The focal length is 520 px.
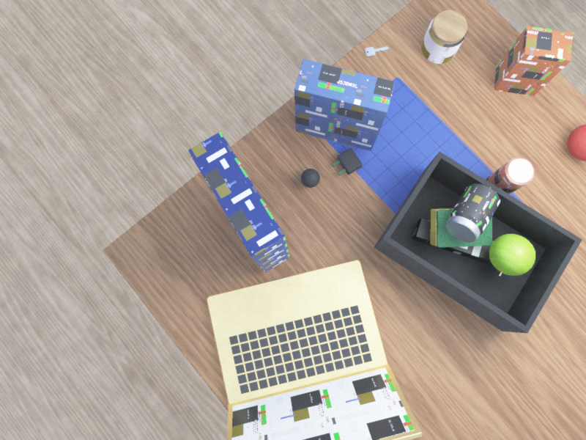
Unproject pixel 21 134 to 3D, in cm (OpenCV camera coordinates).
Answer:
(-103.1, -32.4, 197.1)

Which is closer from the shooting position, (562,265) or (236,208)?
(236,208)

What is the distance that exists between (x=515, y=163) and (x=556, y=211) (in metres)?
0.20

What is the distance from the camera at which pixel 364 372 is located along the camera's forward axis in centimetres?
100.2

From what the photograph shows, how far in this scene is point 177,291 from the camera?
1.06m

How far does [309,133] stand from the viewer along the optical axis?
1.10 m

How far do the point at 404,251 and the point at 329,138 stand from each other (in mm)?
304

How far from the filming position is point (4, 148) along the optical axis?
1962 mm

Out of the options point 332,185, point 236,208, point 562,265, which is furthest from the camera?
point 332,185

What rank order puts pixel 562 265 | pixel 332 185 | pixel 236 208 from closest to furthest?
1. pixel 236 208
2. pixel 562 265
3. pixel 332 185

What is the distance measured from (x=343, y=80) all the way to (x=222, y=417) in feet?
4.28

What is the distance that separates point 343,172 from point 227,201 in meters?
0.37

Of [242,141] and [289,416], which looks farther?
[242,141]

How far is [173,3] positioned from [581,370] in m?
1.87

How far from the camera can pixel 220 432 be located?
176.4cm

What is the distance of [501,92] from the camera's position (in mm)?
1121

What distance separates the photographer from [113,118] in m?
1.98

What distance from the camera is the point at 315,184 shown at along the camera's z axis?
1063 mm

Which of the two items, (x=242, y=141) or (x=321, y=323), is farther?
(x=242, y=141)

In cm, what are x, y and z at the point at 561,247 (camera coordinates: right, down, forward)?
(50.7, 5.2, 97.9)

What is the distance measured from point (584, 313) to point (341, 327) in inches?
19.08

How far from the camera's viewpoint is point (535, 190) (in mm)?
1080

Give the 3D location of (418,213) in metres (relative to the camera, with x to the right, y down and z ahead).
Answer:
(0.259, -0.013, 1.071)
